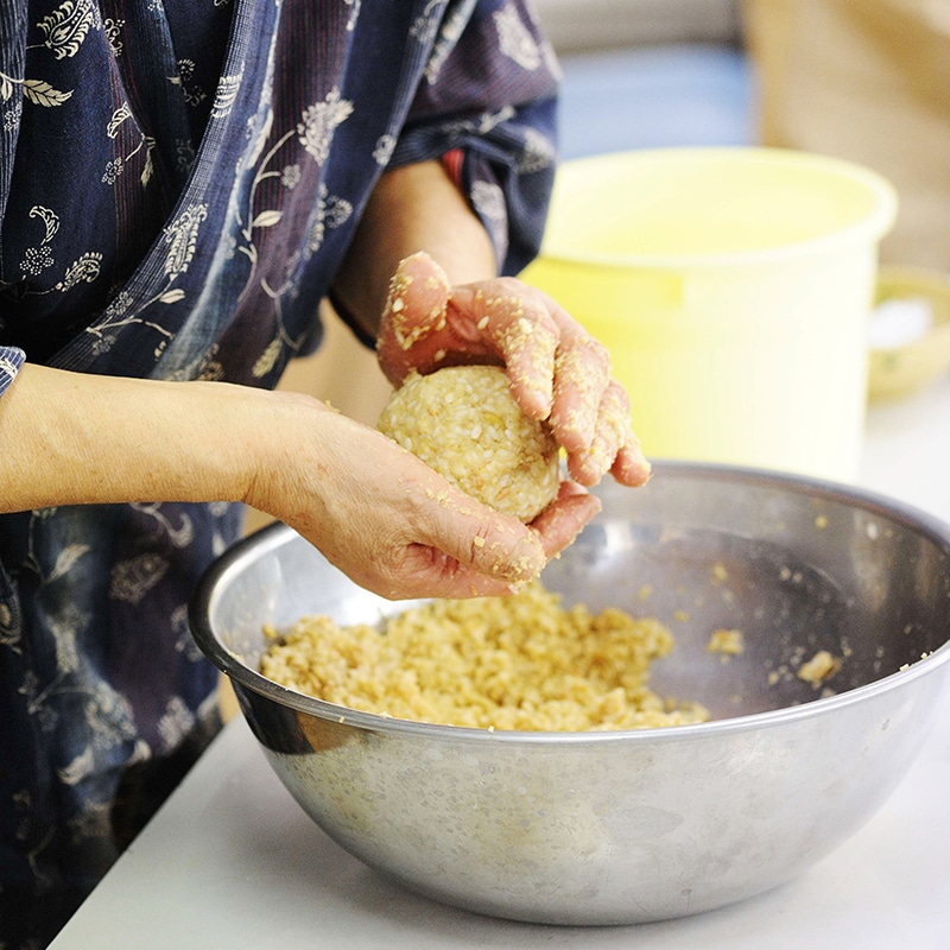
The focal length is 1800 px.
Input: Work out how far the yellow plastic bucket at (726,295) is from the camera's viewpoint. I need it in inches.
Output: 57 inches
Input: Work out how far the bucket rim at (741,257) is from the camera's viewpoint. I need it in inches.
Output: 56 inches
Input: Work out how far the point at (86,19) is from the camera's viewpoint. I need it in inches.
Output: 42 inches
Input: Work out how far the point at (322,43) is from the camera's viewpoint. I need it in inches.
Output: 47 inches
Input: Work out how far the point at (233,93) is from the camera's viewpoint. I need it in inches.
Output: 44 inches
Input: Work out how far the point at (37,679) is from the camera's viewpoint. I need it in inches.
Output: 50 inches
